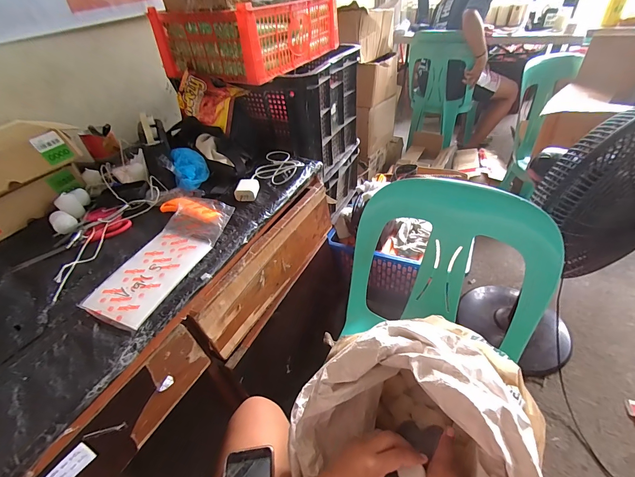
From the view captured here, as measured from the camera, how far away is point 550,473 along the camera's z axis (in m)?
0.874

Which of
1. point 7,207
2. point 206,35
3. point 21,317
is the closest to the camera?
point 21,317

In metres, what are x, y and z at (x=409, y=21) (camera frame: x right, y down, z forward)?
(0.666, -1.572, 2.242)

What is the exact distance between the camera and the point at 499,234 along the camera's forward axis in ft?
1.991

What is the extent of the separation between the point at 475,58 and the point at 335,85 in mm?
1227

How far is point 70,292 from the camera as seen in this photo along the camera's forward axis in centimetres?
49.7

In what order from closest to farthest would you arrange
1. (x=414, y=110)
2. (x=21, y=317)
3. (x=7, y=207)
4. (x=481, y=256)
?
(x=21, y=317), (x=7, y=207), (x=481, y=256), (x=414, y=110)

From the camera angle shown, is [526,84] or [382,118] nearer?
[526,84]

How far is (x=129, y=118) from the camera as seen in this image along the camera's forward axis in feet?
2.857

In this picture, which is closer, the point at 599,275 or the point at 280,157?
the point at 280,157

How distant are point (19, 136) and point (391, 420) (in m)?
0.925

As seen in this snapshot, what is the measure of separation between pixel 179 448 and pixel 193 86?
3.906 feet

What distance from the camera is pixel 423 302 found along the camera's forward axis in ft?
2.581

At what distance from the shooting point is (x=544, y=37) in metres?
1.817

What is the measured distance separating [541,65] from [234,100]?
1217 millimetres

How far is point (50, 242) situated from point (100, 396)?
358 mm

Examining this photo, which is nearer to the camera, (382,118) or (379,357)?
(379,357)

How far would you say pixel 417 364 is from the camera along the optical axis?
423mm

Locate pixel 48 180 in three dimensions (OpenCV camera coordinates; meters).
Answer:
(-0.571, -0.123, 0.649)

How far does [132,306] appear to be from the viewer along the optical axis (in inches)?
18.09

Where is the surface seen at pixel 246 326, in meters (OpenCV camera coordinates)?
(-0.138, 0.171, 0.597)

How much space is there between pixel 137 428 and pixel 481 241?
60.27 inches

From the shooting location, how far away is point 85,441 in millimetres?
385
